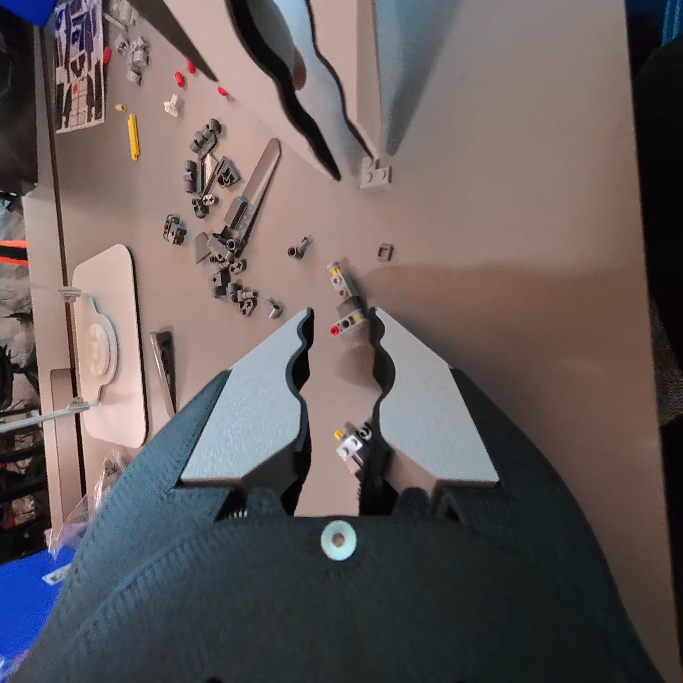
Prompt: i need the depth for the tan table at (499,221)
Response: The distance between the lens and the tan table at (499,221) is 13.1 centimeters.

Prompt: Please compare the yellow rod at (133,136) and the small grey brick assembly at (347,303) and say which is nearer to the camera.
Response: Of the two, the yellow rod at (133,136) and the small grey brick assembly at (347,303), the one nearest the camera is the small grey brick assembly.

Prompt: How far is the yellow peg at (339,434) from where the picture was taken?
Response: The camera is separated from the yellow peg at (339,434) by 17.1 centimeters.

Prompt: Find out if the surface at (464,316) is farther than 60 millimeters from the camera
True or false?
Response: True.

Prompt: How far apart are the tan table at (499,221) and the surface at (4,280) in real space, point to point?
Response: The distance separating the tan table at (499,221) and the surface at (4,280) is roughly 494.8 centimeters.

